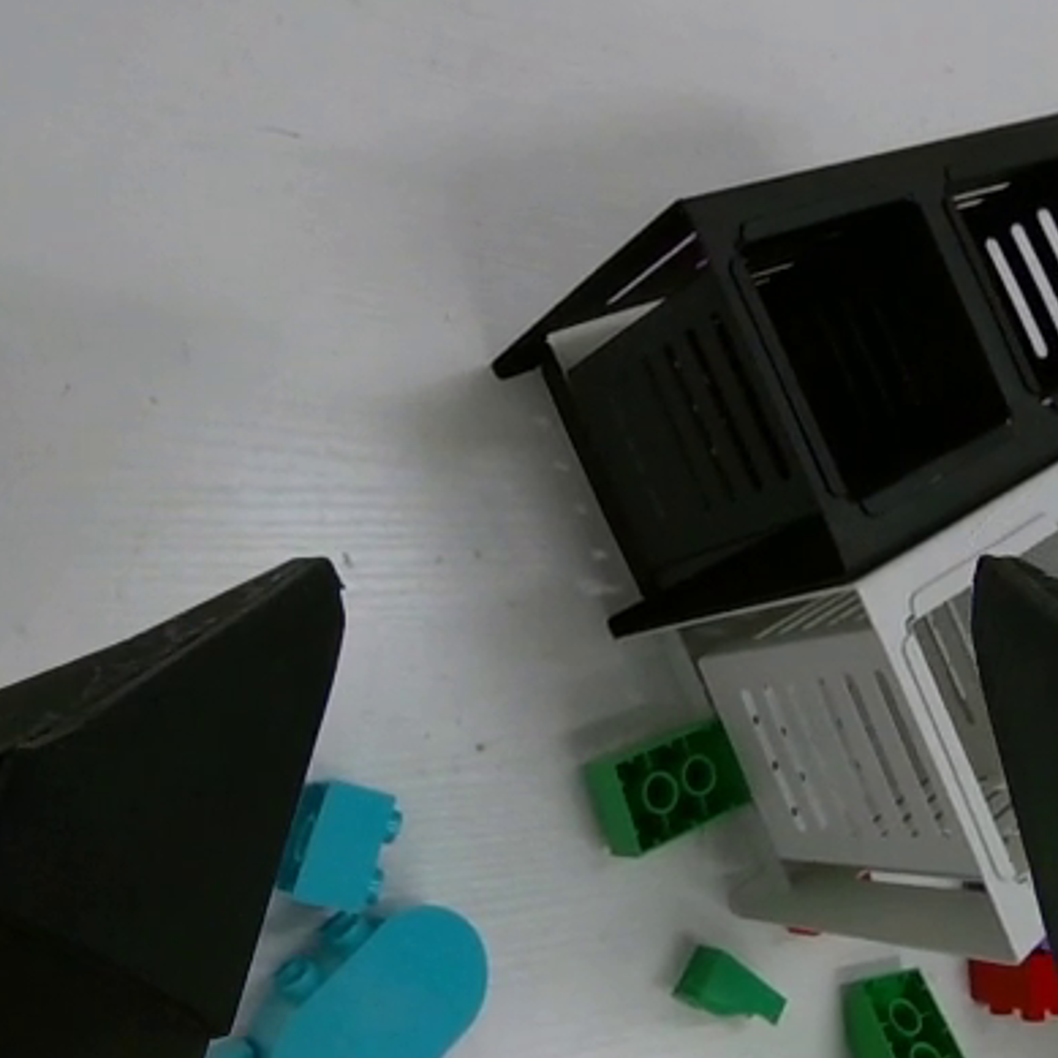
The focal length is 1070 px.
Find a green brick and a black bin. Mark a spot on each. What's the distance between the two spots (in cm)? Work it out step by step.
Green brick: pixel (670, 790), depth ≈ 35.3 cm
Black bin: pixel (684, 436), depth ≈ 32.5 cm
Difference in the image plane ≈ 11.7 cm
Depth difference = 35.3 - 32.5 = 2.8 cm
Distance = √(difference in the image plane² + depth difference²) = √(11.7² + 2.8²) = 12.0 cm
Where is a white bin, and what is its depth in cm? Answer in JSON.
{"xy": [847, 735], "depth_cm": 31.4}
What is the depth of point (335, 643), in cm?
14.4
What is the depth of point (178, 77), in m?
0.346
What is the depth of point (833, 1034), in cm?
38.4
